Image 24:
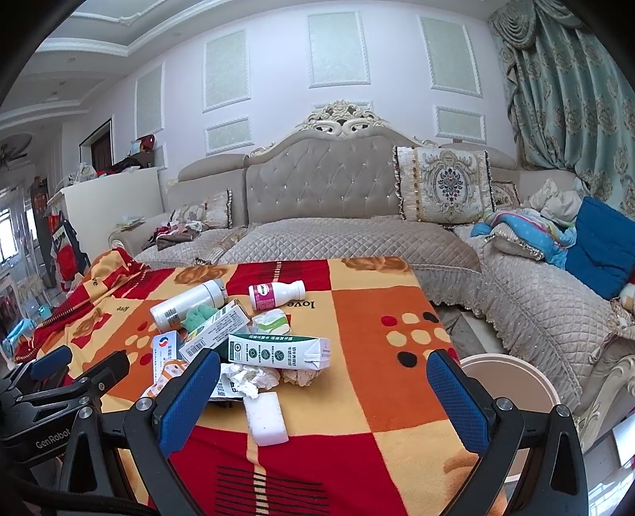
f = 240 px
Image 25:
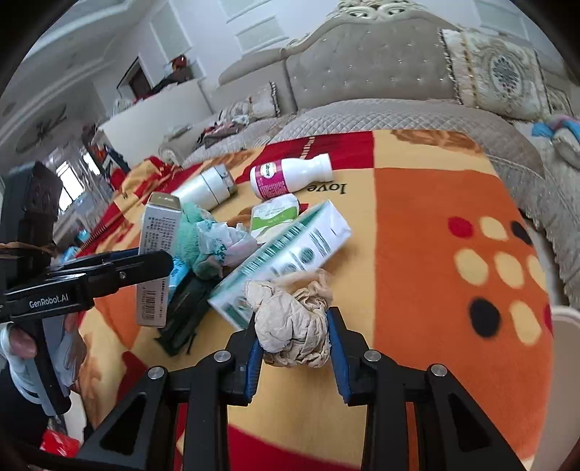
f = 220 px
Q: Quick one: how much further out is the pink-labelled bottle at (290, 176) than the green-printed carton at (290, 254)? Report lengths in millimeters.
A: 117
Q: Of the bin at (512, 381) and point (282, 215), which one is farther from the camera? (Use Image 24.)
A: point (282, 215)
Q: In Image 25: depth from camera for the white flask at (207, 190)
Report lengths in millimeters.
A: 322
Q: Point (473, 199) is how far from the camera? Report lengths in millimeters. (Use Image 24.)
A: 1285
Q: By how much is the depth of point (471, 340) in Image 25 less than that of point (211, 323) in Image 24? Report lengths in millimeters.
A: 180
